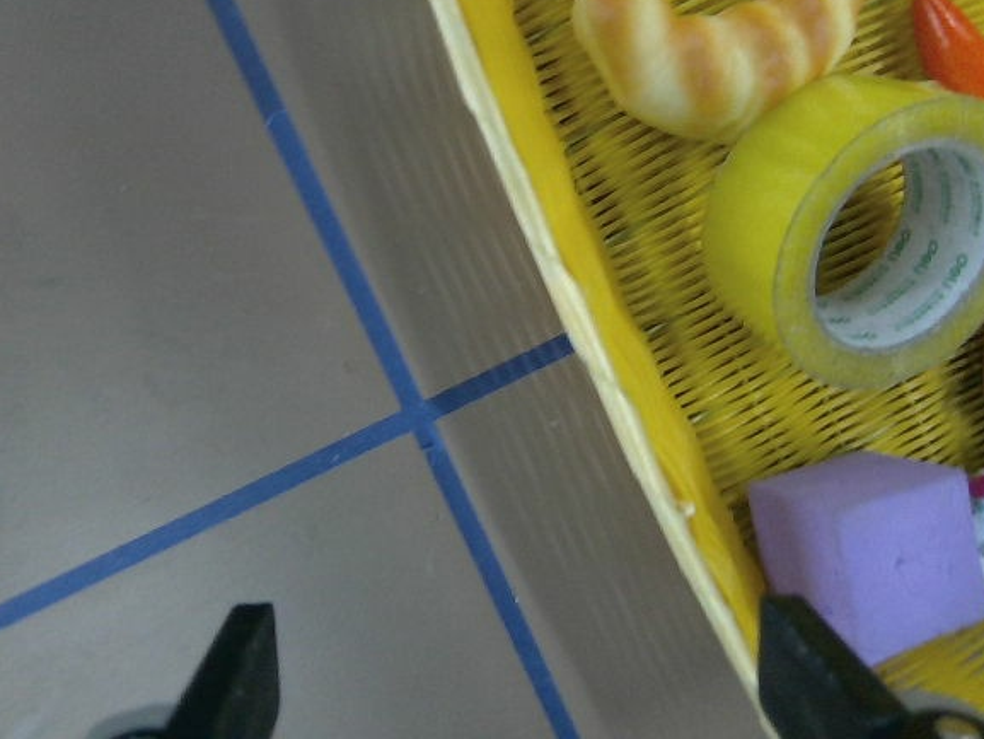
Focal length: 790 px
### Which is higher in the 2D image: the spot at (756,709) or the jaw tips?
The jaw tips.

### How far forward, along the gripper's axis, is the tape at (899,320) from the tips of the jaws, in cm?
15.9

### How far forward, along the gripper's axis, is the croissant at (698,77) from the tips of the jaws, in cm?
14.4

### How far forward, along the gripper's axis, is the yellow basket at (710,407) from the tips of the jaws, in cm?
18.8

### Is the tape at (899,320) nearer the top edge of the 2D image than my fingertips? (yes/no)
Yes.

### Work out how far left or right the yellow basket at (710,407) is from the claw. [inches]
right: 3.9

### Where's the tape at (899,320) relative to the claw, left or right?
right

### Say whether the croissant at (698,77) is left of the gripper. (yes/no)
No.

